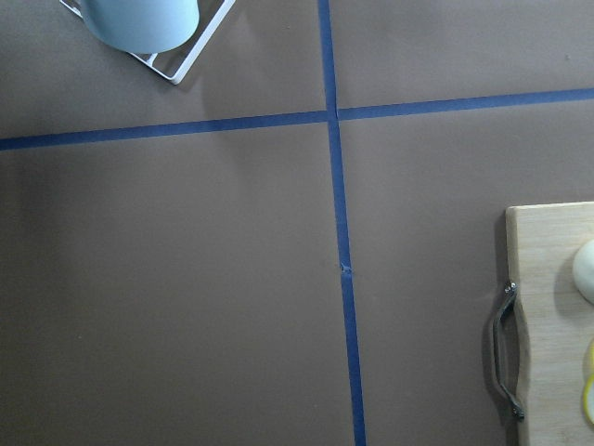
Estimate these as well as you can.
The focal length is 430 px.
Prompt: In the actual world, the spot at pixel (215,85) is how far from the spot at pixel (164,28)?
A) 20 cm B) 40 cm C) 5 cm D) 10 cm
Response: D

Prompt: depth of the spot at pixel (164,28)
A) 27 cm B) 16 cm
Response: A

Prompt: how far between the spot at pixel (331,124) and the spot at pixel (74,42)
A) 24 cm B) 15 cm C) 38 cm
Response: A

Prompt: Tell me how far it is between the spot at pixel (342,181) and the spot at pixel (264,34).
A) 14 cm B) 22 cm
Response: A

